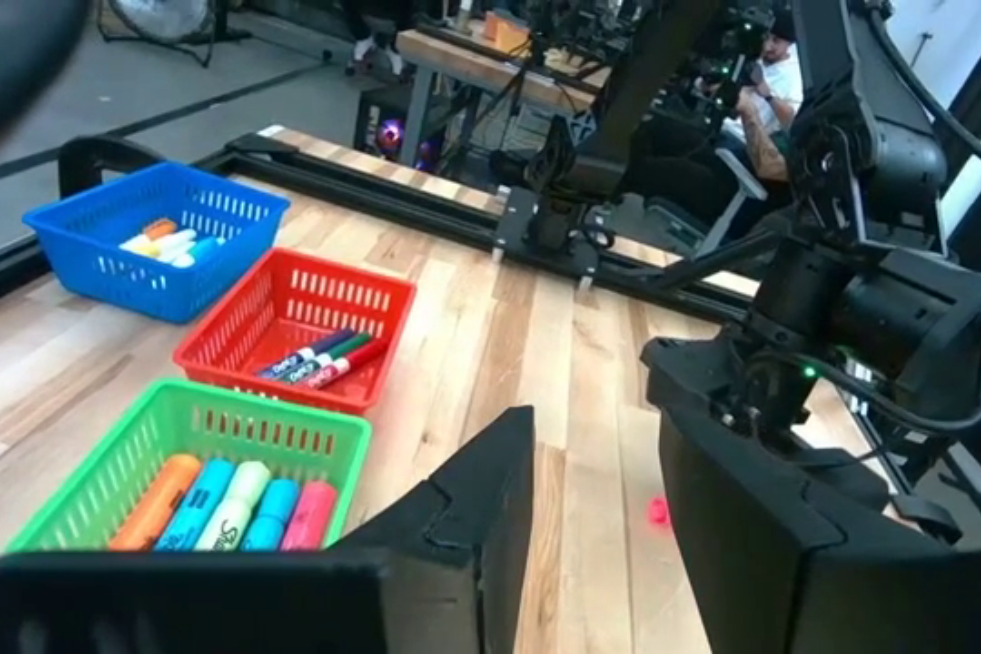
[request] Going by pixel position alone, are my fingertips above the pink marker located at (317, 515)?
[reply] Yes
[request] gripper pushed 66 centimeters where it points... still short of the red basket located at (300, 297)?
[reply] No
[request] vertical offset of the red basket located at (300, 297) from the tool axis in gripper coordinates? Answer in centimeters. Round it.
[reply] Down: 7 centimeters
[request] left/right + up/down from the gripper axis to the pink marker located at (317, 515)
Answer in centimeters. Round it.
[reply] Left: 13 centimeters, down: 14 centimeters
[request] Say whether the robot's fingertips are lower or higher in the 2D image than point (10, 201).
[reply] Lower
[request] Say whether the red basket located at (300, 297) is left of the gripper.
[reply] Yes
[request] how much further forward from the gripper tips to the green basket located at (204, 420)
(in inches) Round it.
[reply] Around 7 inches
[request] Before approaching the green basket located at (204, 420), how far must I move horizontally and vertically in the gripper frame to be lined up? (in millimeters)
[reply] Left: 195 millimeters, down: 95 millimeters
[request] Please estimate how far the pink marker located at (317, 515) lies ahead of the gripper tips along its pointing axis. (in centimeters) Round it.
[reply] Around 16 centimeters
